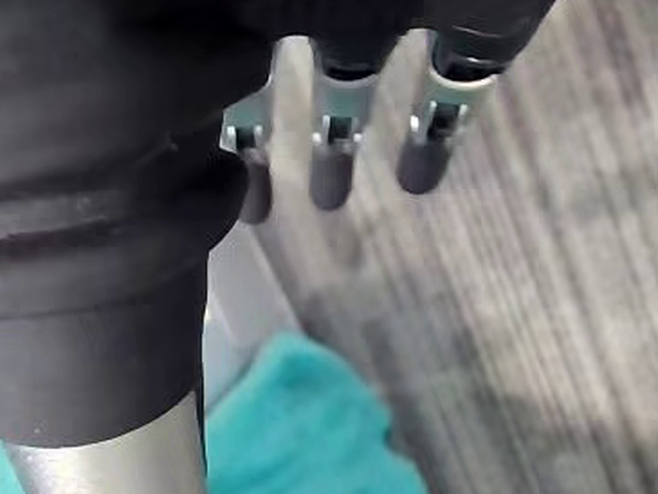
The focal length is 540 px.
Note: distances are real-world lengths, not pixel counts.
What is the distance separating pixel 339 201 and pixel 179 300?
0.162 m

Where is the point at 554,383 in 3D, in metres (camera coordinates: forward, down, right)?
(0.465, 0.116, 0.190)

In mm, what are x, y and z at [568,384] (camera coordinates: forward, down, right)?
(461, 116, 200)

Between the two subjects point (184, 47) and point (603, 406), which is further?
point (603, 406)

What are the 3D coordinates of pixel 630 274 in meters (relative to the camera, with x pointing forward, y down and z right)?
(0.437, 0.023, 0.232)

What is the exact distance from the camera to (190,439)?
0.081 metres

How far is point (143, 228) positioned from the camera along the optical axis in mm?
61

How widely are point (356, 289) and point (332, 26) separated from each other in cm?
43.3

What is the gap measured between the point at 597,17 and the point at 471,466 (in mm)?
382

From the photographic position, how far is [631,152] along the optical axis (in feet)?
1.400

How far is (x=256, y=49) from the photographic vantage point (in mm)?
67

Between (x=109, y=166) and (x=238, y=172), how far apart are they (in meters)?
0.021

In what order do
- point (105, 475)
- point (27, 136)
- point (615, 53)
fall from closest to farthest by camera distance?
point (27, 136) < point (105, 475) < point (615, 53)

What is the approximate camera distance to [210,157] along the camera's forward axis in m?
0.070

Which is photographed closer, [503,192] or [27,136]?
[27,136]

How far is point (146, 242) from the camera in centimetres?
6.2

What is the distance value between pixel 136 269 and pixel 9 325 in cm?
1.7

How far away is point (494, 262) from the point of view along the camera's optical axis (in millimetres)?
465

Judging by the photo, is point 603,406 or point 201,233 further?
point 603,406

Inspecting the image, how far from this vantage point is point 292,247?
0.517 meters

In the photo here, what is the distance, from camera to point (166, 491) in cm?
8.0

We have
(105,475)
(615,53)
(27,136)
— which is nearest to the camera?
(27,136)

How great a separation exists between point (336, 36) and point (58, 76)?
0.164ft
